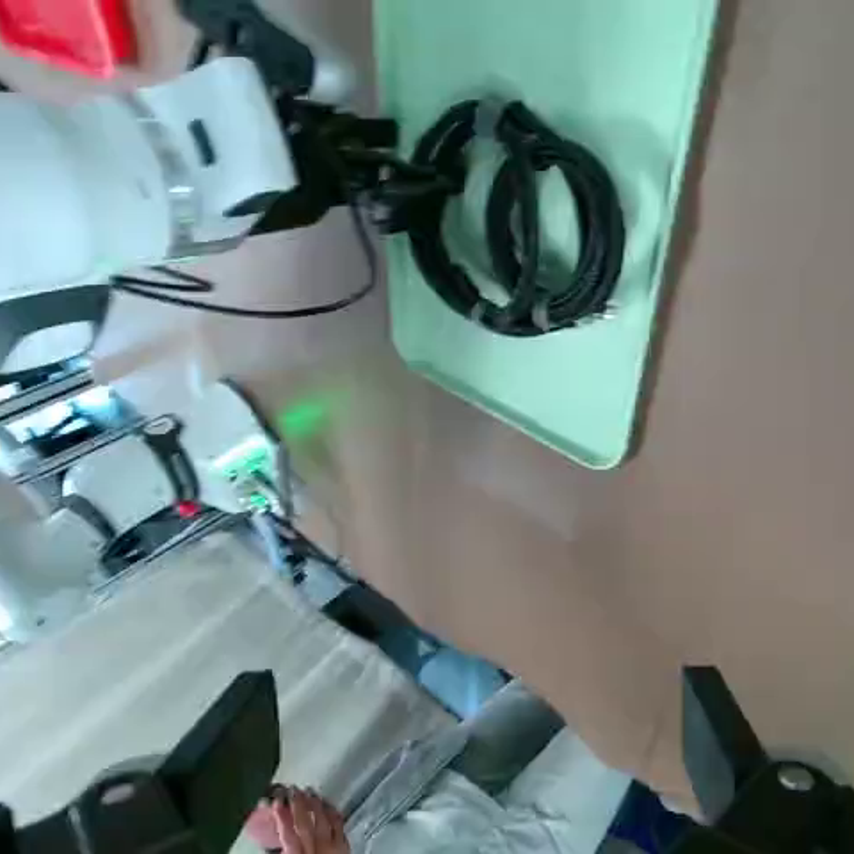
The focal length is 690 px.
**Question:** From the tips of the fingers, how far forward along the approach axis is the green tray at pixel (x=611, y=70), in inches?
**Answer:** about 11.8 inches

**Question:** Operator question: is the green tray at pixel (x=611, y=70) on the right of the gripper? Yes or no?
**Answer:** yes

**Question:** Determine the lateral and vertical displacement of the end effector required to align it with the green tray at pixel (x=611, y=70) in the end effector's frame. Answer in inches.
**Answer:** 2.4 inches to the right, 9.6 inches up

